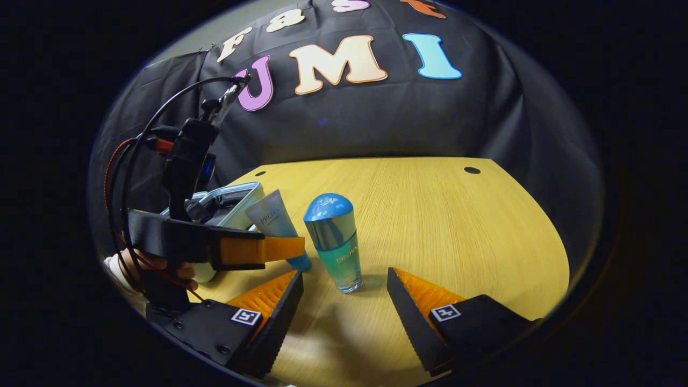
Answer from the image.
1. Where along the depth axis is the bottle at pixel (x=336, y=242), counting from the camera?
13.0cm
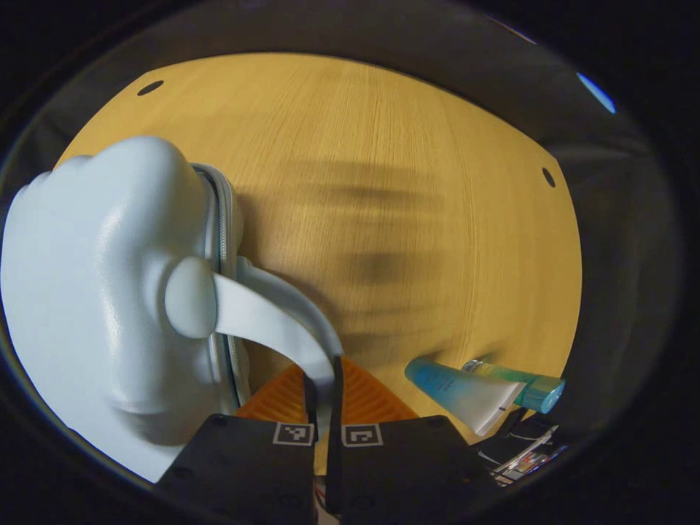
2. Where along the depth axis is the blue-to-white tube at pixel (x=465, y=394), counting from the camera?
13.0cm
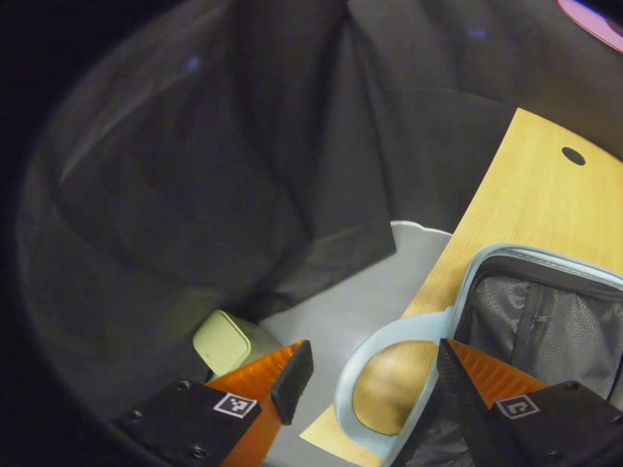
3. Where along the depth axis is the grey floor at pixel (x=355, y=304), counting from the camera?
93.7cm
